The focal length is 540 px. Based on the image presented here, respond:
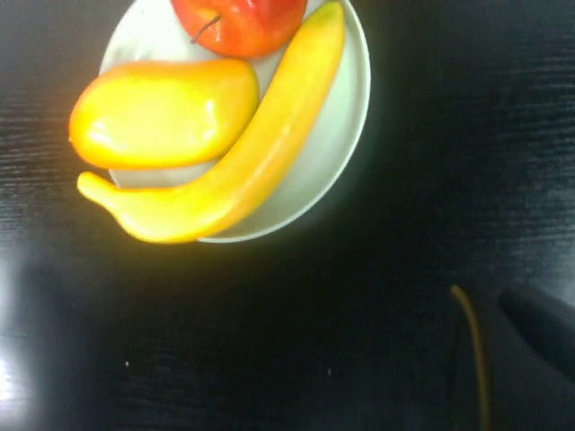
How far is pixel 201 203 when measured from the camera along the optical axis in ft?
1.059

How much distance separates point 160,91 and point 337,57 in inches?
4.20

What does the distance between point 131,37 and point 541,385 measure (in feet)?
1.094

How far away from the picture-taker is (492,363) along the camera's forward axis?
0.995 ft

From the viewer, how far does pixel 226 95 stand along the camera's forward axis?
1.056ft

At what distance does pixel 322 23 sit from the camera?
32.3 cm

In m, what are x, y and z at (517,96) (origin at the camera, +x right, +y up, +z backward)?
(0.131, 0.074, -0.311)

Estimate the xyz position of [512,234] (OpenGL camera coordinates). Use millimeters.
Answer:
(126, -4, -306)

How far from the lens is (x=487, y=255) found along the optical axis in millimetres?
309

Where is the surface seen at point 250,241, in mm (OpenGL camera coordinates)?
(-23, -10, -355)

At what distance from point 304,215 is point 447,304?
10.2 cm

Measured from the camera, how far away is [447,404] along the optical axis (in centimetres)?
30.9

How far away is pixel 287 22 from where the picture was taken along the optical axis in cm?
32.2

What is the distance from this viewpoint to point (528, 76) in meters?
0.310

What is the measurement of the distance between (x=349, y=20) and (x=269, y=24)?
52 mm

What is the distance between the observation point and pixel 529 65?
1.017 ft

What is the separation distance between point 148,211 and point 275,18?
13.6 centimetres
